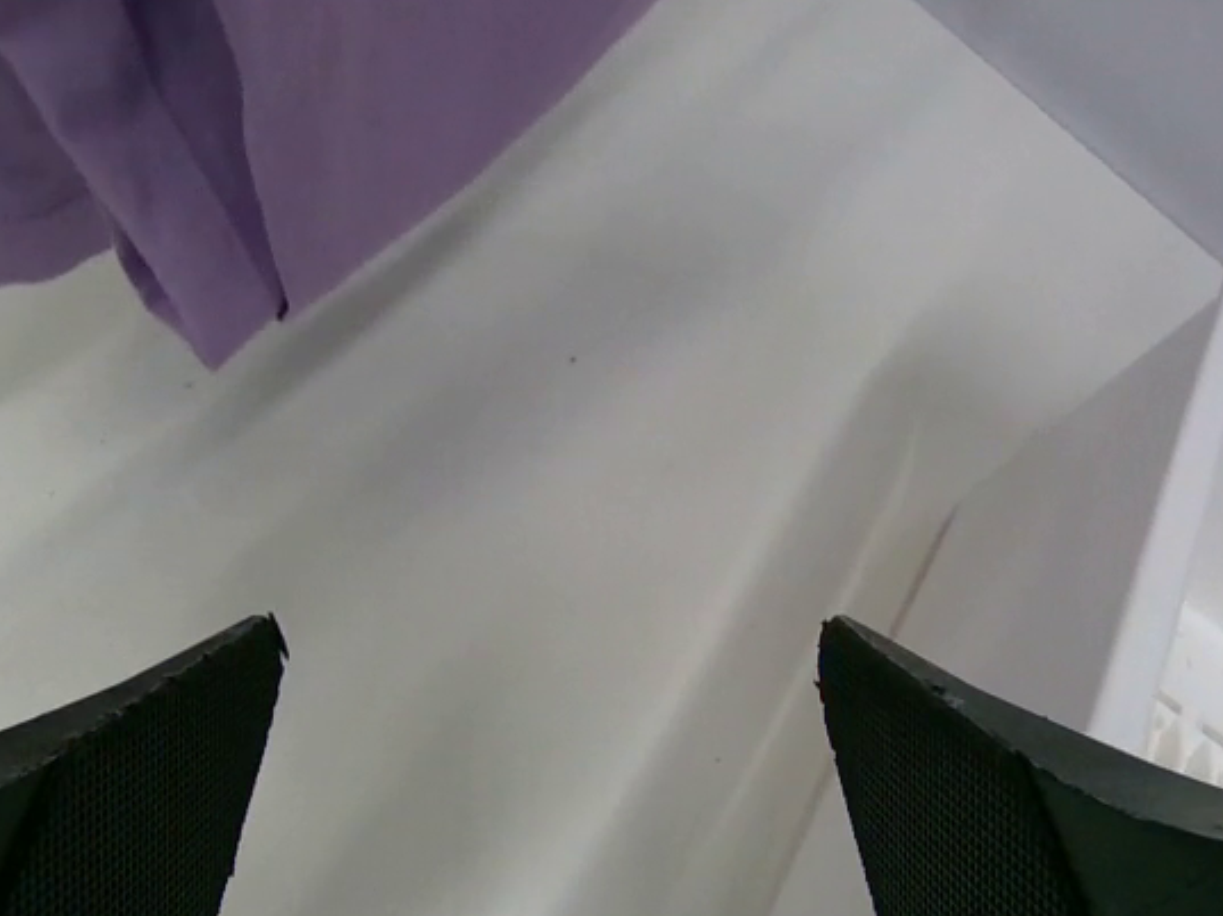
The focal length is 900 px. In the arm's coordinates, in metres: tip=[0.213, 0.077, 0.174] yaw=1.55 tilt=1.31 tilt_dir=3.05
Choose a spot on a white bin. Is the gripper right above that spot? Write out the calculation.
White bin: pixel (1107, 586)
Going straight down, the gripper lands at: (406, 780)
Gap right in the picture ≈ 0.142 m
Gap up in the picture ≈ 0.030 m
Picture right, in the arm's axes = (cos(yaw), sin(yaw)) = (cos(1.55), sin(1.55)) = (0.021, 1.000)
Picture up, in the arm's axes = (-sin(yaw), cos(yaw)) = (-1.000, 0.021)
Move = gap right × picture right + gap up × picture up = 0.142 × (0.021, 1.000) + 0.030 × (-1.000, 0.021) = (-0.027, 0.143) m
New position = tip + move = (0.213, 0.077) + (-0.027, 0.143) = (0.186, 0.220) m
Length of the move = √((-0.027)² + 0.143²) = 0.146 m
Lined up (within 0.02 m)? 0.146 ≥ 0.02, so no
